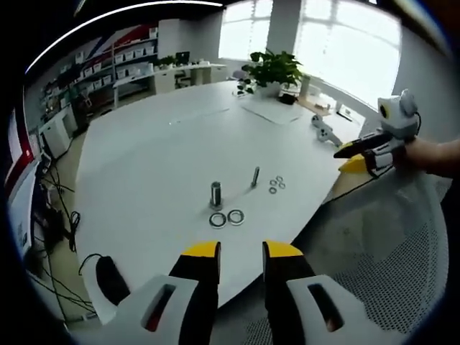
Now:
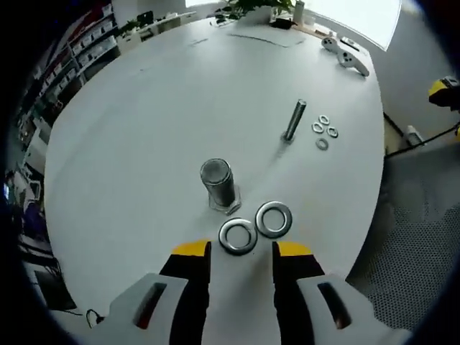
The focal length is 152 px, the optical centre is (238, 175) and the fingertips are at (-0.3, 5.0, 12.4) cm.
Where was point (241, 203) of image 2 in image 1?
[223, 207]
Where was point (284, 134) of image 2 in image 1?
[252, 182]
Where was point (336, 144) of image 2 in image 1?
[281, 191]
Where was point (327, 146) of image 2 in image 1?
[275, 192]
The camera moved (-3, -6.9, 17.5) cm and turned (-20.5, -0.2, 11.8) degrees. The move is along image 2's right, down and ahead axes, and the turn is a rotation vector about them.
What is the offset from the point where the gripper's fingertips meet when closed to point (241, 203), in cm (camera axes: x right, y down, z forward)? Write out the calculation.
In image 1: (223, 207)
Lens distortion: small
Without the rotation = (223, 207) rotated by (20.5, 0.2, -11.8) degrees = (225, 155)
Disparity in y = 155 − 203 = -48 px
Pixels from centre = 155 − 175 = -20 px
Depth = (focal length × move down − pixels from centre × move ahead) / disparity = (152 × (-6.9) − (-20) × 17.5) / (-48) = (-1048.8 − (-350)) / (-48) = -698.8 / (-48) = 14.6 cm
Right of the camera = (x − centre x) × depth / focal length = (241 − 238) × 14.6 / 152 = 0.3 cm
Down from the camera = (y − centre y) × depth / focal length = (203 − 175) × 14.6 / 152 = 2.7 cm
Offset = (right, down, depth) − fingertips = (0.3, 2.7, 14.6) − (-0.3, 5.0, 12.4) = (0.6, -2.3, 2.2) cm
Would closing now pinch that exact spot? no
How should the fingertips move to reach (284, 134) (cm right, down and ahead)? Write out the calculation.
In image 1: (252, 182)
Lens distortion: too large to triangulate
Estimated depth ≈ 16.9 cm
Right of the camera ≈ 5.4 cm
Down from the camera ≈ -4.7 cm
Offset = (right, down, depth) − fingertips = (5.4, -4.7, 16.9) − (-0.3, 5.0, 12.4) = (5.7, -9.7, 4.5) cm
Would closing now pinch that exact spot? no
